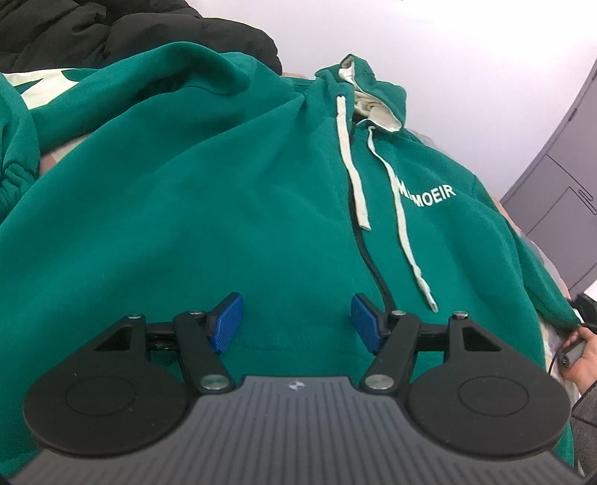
Does the gap between the lens and the black garment seen at (x=111, y=33) exceed 0.6 m?
Answer:
No.
Give a pixel on a green zip hoodie, and its distance along the optical axis in m.
Answer:
(x=223, y=194), 0.194 m
How far into the scene is pixel (x=211, y=166), counting from the camera?
Answer:
0.201 m, roughly.
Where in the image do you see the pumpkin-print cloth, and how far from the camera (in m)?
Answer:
The camera can't see the pumpkin-print cloth from here.
